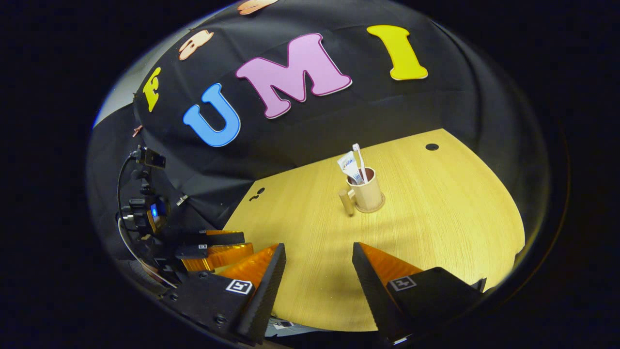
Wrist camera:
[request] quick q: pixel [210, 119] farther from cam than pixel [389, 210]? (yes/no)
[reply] yes
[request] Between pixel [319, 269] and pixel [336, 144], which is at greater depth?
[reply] pixel [336, 144]
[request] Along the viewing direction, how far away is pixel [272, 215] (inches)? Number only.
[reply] 22.6
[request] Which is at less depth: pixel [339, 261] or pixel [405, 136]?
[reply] pixel [339, 261]
